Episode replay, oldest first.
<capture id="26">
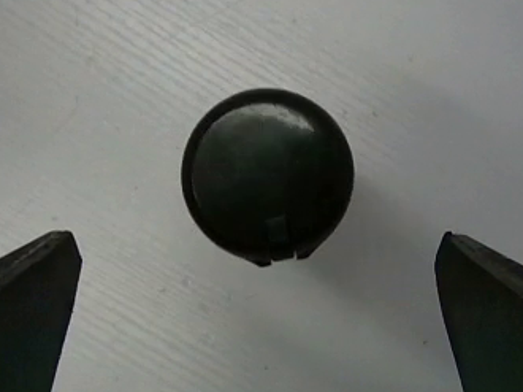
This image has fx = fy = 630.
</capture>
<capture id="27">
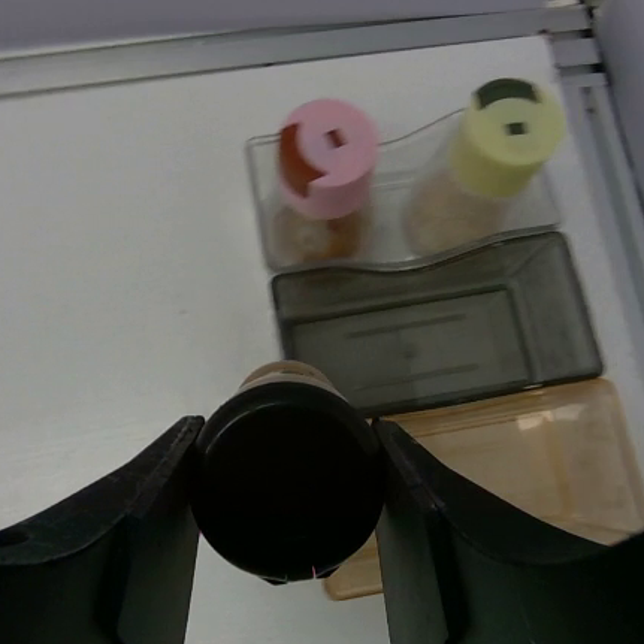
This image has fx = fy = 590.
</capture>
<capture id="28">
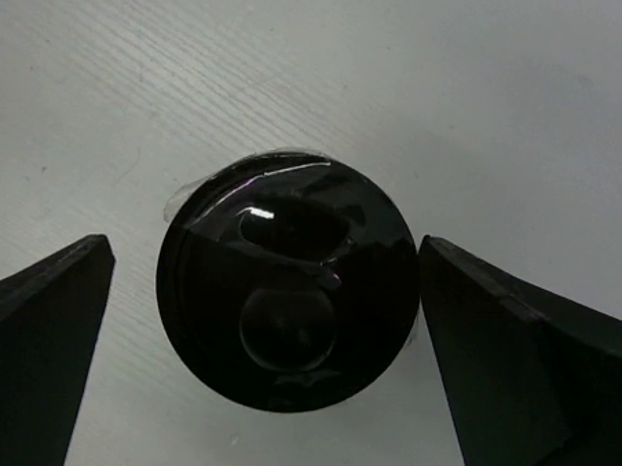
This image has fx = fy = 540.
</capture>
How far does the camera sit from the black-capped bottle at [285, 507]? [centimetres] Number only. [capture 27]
11.7
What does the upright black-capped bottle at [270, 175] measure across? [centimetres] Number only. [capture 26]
4.0
